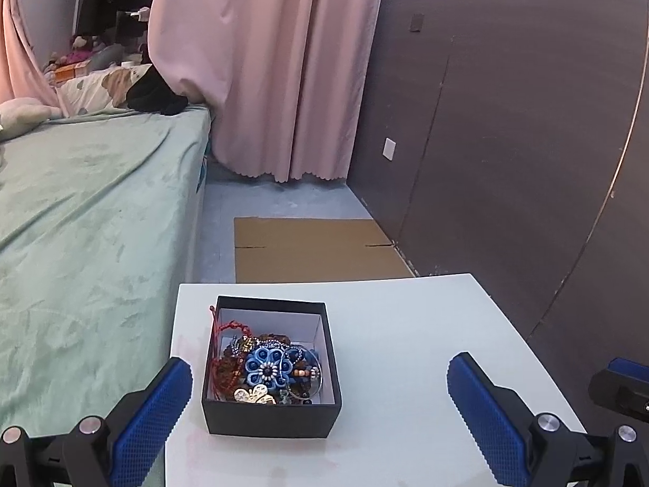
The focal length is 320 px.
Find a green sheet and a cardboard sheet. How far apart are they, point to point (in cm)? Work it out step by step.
Green sheet: at (58, 305), depth ≈ 30.1 cm
Cardboard sheet: at (274, 251), depth ≈ 125.5 cm
Offset in the image plane ≈ 17.6 cm
Depth offset = 125.5 − 30.1 = 95.4 cm
Total distance = √(offset in the image plane² + depth offset²) = √(17.6² + 95.4²) = 97.0 cm
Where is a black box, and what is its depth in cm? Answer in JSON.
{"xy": [304, 322], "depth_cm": 31.9}
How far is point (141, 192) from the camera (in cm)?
57.5
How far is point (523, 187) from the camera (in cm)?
72.2
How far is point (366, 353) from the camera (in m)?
0.341
